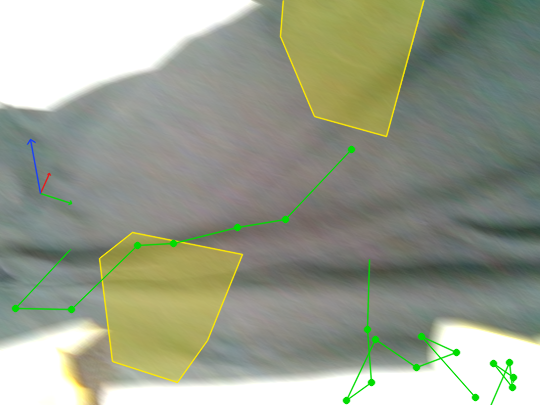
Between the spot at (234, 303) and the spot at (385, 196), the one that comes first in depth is the spot at (385, 196).
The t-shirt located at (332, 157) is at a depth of 0.197m.
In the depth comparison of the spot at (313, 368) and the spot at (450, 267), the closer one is the spot at (450, 267).
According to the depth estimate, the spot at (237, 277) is 0.230m from the camera.
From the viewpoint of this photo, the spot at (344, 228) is 0.199m away.
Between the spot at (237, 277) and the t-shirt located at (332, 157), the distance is 0.091m.
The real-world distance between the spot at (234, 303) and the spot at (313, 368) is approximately 0.059m.
